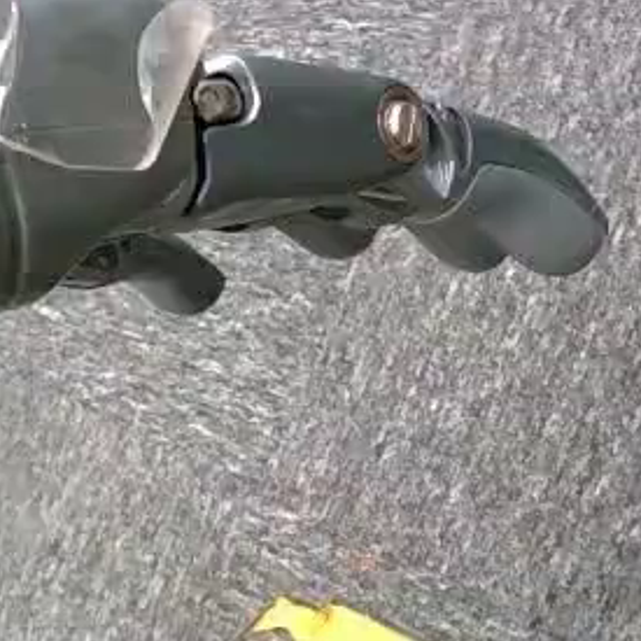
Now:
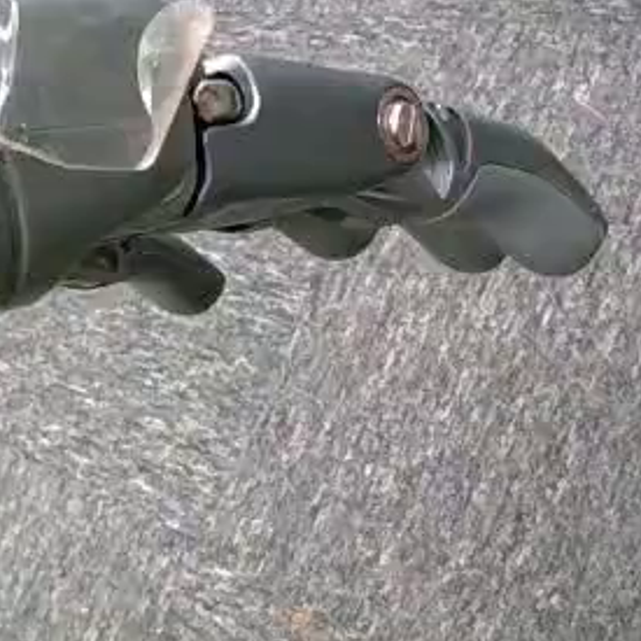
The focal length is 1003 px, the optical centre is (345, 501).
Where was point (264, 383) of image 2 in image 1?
[322, 319]
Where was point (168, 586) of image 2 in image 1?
[233, 530]
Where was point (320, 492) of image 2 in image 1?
[384, 430]
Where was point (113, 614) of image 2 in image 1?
[178, 560]
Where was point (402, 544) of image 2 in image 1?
[472, 479]
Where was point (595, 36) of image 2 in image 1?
out of view
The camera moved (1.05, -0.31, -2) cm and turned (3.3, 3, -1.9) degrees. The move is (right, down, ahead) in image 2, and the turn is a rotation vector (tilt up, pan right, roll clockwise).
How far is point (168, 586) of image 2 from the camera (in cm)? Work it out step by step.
In image 1: (233, 530)
Lens distortion: small
Without the rotation = (233, 530) rotated by (-3.3, -3, 1.9) degrees = (177, 584)
Disparity in x = 177 − 168 = 9 px, too small to triangulate
Depth by eye ≈ 77.7 cm
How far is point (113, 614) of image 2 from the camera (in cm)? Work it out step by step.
In image 1: (178, 560)
Lens distortion: small
Without the rotation = (178, 560) rotated by (-3.3, -3, 1.9) degrees = (120, 613)
Disparity in x = 120 − 113 = 7 px, too small to triangulate
Depth by eye ≈ 80.1 cm
